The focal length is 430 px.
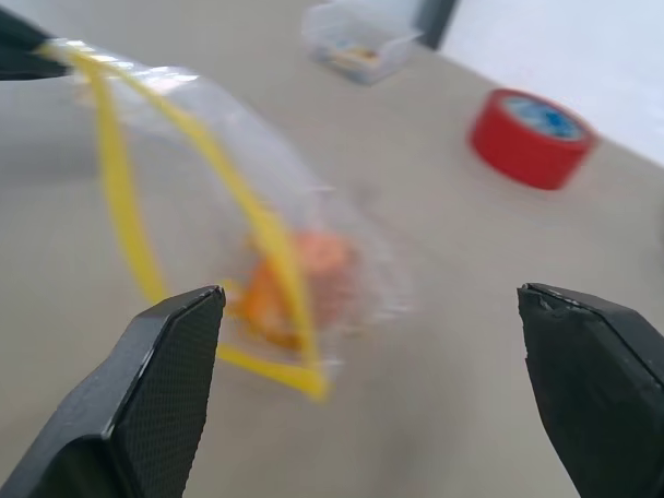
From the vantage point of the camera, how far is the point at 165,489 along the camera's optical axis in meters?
0.066

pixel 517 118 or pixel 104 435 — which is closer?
pixel 104 435

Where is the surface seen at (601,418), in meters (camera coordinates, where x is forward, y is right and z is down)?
(0.068, 0.043, 0.027)

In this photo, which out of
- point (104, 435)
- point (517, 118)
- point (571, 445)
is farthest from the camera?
point (517, 118)

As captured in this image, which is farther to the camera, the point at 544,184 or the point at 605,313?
the point at 544,184

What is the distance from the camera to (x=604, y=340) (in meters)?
0.068

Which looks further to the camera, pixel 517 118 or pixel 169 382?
pixel 517 118

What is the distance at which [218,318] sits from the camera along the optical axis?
3.87 inches

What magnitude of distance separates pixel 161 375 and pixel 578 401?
0.070 meters

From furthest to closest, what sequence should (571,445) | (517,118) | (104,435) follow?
(517,118), (571,445), (104,435)

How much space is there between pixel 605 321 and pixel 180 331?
0.072 metres

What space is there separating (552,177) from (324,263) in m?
0.290

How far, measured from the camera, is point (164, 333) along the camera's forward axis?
69mm

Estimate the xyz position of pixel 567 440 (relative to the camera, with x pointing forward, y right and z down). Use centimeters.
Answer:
(7.6, 4.2, 3.5)

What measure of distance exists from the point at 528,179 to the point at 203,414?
38.0 centimetres

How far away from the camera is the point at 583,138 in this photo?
38.1cm

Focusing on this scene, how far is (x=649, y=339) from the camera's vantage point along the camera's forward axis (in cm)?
6.6

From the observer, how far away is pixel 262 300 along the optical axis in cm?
17.4

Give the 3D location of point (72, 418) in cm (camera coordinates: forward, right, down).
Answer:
(5.7, -3.5, 2.3)

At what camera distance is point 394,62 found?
489 mm

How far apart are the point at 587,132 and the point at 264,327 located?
370 millimetres

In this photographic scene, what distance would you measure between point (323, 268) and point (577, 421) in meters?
0.127

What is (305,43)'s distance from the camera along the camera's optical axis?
50.7 cm
